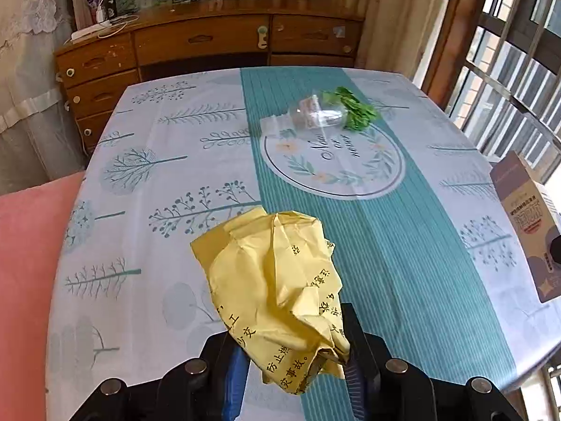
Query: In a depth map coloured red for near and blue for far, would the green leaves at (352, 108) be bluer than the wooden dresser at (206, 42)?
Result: no
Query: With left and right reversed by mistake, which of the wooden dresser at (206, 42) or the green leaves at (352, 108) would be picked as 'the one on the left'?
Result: the green leaves
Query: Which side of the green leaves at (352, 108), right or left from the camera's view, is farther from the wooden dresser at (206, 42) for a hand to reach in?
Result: right
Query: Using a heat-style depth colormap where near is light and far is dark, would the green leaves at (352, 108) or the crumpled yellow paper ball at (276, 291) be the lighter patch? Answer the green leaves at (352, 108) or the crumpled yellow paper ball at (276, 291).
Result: the crumpled yellow paper ball
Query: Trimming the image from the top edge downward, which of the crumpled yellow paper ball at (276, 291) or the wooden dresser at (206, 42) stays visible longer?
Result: the crumpled yellow paper ball
